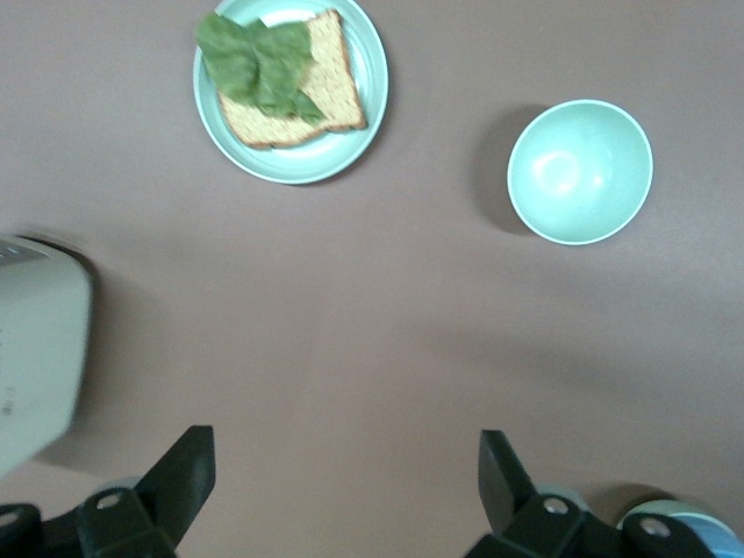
The camera sees the blue bowl at [579, 171] at a depth of 46.9 cm.
For the fingers to point right at the blue bowl at [579, 171], the wrist-cam view says move up.
The off-center distance of the blue bowl at [579, 171] from the gripper centerline is 22.3 cm right.
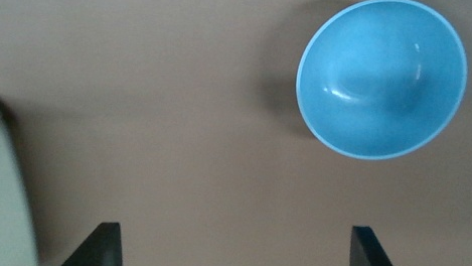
The camera sees the blue bowl at [383, 70] at a depth of 36.0 cm.
For the fingers to point right at the blue bowl at [383, 70], the wrist-cam view says move up.
The off-center distance of the blue bowl at [383, 70] from the gripper centerline is 12.4 cm right.
